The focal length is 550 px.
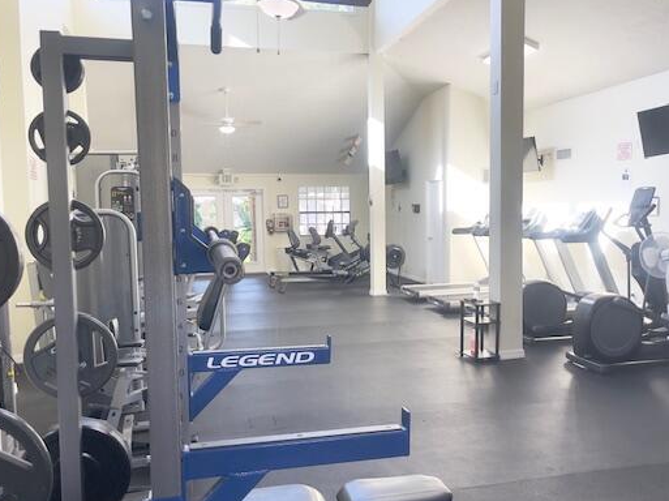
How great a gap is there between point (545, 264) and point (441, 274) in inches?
97.9

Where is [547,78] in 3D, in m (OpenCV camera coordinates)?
(2.81, -2.27, 7.24)

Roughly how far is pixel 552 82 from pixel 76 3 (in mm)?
6608

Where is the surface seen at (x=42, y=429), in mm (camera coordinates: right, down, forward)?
(-1789, 1102, 3453)

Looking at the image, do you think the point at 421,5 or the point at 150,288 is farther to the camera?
the point at 421,5

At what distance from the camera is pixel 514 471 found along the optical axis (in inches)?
109

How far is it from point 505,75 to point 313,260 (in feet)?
23.3

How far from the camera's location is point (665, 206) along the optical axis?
601cm

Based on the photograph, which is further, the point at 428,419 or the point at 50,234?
the point at 428,419

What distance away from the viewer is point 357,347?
219 inches

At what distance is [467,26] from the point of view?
6955 mm

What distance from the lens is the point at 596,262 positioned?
19.1 feet

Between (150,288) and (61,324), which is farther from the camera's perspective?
(61,324)

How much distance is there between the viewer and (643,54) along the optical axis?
5.78 meters

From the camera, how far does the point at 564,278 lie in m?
7.84

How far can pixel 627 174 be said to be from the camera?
257 inches

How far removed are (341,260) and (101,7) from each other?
572 cm

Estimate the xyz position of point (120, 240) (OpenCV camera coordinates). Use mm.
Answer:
(-1418, -63, 3747)

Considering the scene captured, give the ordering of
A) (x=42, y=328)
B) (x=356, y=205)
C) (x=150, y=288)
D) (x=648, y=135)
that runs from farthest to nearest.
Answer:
1. (x=356, y=205)
2. (x=648, y=135)
3. (x=42, y=328)
4. (x=150, y=288)

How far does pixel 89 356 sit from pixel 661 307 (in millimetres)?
4699

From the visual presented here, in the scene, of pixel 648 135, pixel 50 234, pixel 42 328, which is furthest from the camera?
pixel 648 135

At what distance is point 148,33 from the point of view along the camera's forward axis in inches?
51.6

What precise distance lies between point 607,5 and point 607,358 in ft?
10.9
